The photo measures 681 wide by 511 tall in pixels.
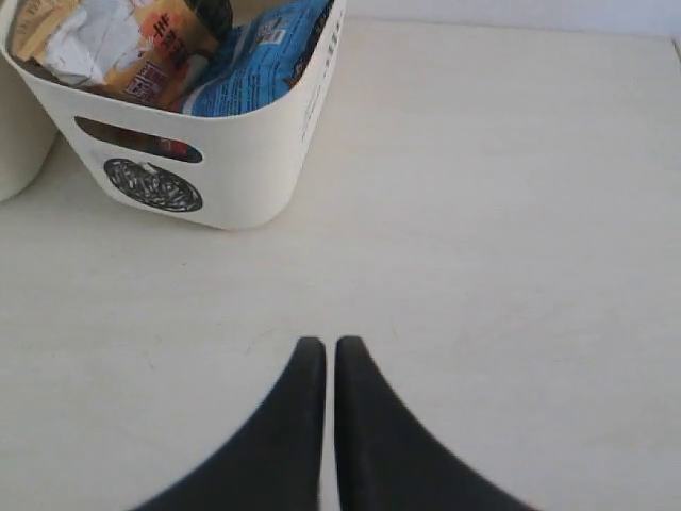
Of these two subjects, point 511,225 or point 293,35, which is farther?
point 511,225

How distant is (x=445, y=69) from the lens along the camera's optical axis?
1.637 feet

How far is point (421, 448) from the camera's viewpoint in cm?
7.4

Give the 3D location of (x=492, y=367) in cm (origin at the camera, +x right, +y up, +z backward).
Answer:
(10.7, -9.3, -36.7)

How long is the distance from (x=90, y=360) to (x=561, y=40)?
0.507 metres

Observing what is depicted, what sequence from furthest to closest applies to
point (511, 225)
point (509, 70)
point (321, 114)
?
point (509, 70) > point (321, 114) > point (511, 225)

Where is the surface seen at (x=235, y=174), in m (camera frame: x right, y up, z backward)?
(-0.063, 0.037, -0.322)

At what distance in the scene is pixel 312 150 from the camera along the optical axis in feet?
1.459

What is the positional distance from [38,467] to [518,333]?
324 mm

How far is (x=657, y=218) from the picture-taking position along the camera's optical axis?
43.7 cm

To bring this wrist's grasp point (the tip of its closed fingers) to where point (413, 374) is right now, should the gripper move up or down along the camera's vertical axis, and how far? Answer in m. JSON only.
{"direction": "down", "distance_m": 0.065}

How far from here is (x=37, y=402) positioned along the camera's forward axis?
13.23 inches

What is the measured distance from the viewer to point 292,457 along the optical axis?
0.071 meters

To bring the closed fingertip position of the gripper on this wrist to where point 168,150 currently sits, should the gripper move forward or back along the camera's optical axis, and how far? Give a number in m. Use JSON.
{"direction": "forward", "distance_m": 0.206}

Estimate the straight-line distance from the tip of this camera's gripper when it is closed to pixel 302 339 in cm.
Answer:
25.1

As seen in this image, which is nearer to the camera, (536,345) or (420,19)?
(536,345)

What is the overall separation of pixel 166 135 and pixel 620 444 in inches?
13.60

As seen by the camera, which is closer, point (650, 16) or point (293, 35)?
point (293, 35)

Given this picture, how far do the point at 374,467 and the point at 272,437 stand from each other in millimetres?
16

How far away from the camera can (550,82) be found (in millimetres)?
501

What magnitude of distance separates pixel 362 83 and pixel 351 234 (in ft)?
0.519

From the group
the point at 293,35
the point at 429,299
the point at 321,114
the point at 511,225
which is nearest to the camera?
the point at 293,35

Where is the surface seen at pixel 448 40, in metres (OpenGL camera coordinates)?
(0.108, 0.189, -0.517)

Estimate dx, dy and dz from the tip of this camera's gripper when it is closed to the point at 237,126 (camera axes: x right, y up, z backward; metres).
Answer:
(-0.053, 0.089, -0.157)

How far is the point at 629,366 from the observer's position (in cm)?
37.5

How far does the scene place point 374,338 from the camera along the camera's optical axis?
14.61 inches

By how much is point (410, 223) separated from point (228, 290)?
0.494 ft
